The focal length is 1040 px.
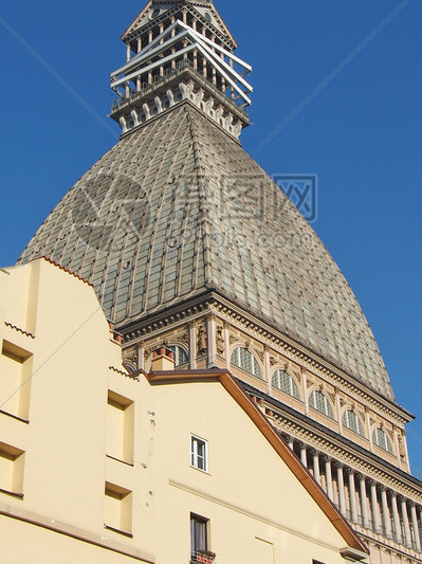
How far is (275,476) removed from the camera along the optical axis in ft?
102

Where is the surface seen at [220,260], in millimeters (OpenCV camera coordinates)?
(625, -1399, 69077)

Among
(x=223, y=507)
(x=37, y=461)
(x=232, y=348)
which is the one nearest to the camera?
(x=37, y=461)

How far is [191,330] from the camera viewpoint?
65.3 m

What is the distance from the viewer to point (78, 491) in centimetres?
2447

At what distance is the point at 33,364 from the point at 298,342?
4717cm

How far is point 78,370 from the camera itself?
2586 centimetres

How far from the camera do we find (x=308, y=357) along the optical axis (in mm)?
71165

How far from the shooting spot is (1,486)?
23119 millimetres

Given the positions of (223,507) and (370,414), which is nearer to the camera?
(223,507)

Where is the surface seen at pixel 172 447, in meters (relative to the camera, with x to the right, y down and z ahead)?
(-1.01, 4.34, 27.77)

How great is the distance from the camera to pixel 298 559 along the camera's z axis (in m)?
30.6

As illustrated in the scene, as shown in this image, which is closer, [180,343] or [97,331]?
[97,331]

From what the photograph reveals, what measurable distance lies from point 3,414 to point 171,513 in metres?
5.76

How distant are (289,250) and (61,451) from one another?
185ft

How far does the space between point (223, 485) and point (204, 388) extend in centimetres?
270

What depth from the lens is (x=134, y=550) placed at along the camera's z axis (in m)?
25.2

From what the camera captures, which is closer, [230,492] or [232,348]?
[230,492]

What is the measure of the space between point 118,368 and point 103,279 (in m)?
48.3

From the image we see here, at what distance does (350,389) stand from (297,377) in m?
6.62

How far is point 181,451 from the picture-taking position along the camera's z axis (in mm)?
27988

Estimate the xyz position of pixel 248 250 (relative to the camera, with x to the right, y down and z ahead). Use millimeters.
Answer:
(2602, -2232, 73375)

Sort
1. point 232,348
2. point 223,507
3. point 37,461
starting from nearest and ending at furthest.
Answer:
point 37,461 < point 223,507 < point 232,348
